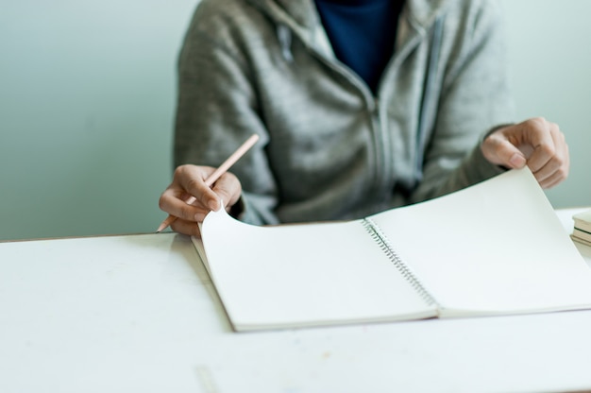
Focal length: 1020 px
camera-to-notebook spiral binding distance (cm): 111
